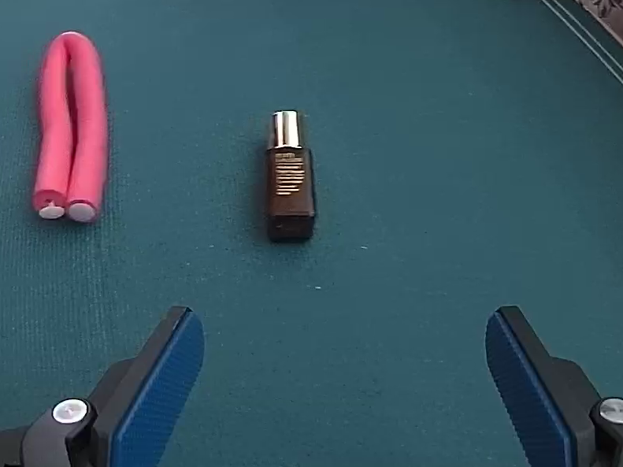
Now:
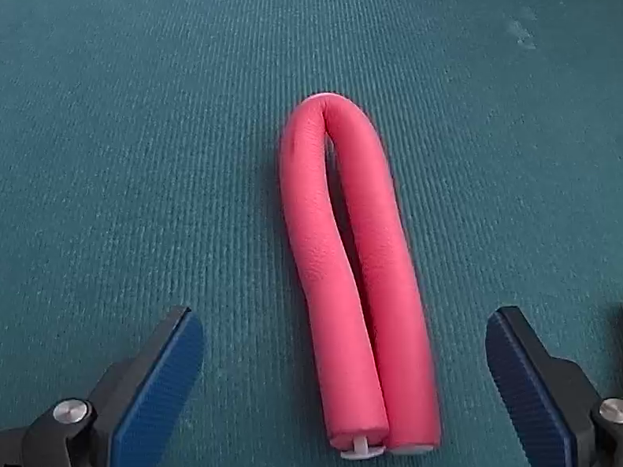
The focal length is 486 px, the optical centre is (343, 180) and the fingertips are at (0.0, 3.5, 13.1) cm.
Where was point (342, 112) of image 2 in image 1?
[74, 42]
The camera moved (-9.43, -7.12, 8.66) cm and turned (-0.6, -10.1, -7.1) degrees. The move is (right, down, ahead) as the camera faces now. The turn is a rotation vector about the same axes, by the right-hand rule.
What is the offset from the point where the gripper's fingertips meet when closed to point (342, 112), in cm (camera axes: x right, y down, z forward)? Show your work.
In image 1: (74, 42)
Lens distortion: too large to triangulate
Depth by eye ≈ 16.5 cm
Right of the camera = (x - centre x) * depth / focal length = (342 - 343) * 16.5 / 486 = 0.0 cm
Down from the camera = (y - centre y) * depth / focal length = (112 - 180) * 16.5 / 486 = -2.3 cm
From the fingertips = (right, down, depth) - fingertips = (0.0, -2.3, 16.5) - (0.0, 3.5, 13.1) = (0.0, -5.8, 3.4) cm
Between the fingers? no
